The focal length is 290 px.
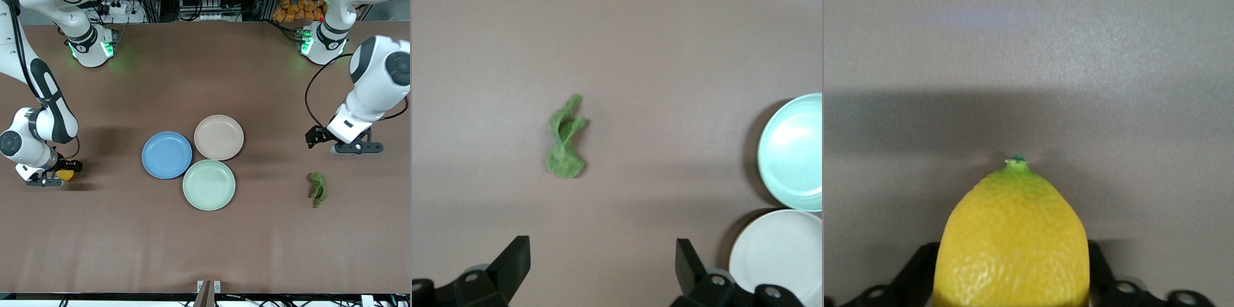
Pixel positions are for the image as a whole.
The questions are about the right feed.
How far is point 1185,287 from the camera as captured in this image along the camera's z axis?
0.156 m

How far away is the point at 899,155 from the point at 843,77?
0.043 metres

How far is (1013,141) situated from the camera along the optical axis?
0.139 m

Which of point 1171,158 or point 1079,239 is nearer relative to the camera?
point 1079,239

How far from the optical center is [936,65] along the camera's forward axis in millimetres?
131

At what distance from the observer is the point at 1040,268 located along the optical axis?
99 millimetres

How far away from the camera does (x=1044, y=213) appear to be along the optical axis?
0.110 meters

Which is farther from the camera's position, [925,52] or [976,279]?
[925,52]

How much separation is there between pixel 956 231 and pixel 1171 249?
112 millimetres

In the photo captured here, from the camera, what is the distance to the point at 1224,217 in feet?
0.484

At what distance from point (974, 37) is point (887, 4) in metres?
0.041

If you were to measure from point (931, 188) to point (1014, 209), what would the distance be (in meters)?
0.055

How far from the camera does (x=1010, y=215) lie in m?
0.107

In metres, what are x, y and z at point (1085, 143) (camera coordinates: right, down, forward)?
(0.027, -0.005, 0.139)

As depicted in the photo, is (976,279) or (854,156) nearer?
(976,279)

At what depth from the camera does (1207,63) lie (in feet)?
0.432

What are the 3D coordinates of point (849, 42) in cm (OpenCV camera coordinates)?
(-8.1, -5.0, 12.8)

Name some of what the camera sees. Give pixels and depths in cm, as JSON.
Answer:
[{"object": "lemon", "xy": [1013, 246], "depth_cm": 10.0}]
